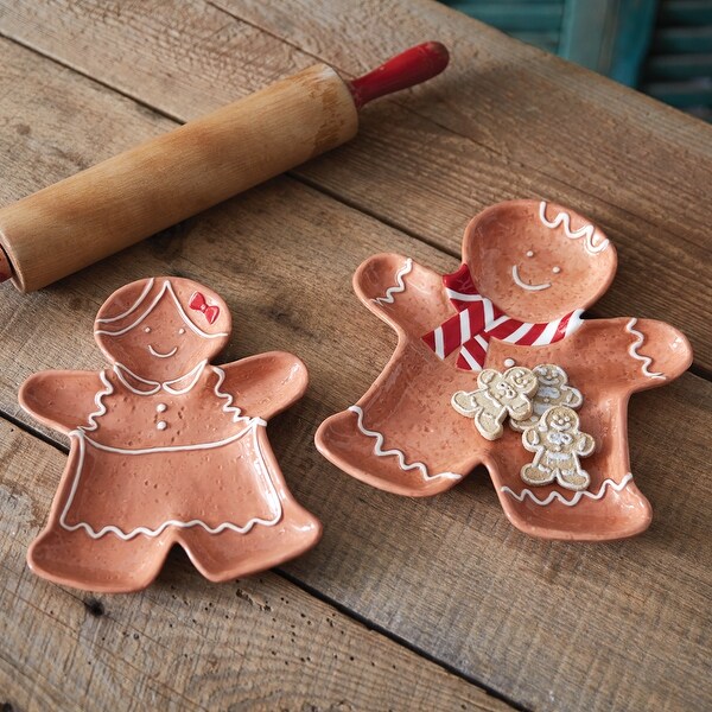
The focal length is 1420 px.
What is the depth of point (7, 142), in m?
1.02
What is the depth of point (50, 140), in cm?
102.1
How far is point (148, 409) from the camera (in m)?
0.89
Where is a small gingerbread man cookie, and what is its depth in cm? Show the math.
Location: (497, 399)
Opposite edges: (465, 415), (535, 377)
Size in pixels = sqrt((535 - 465)**2 + (415 - 377)**2) = 80 px
True size ~ 5.0 cm
Distance = focal length * true size / size in pixels = 1420 * 5.0 / 80 = 88.8 cm
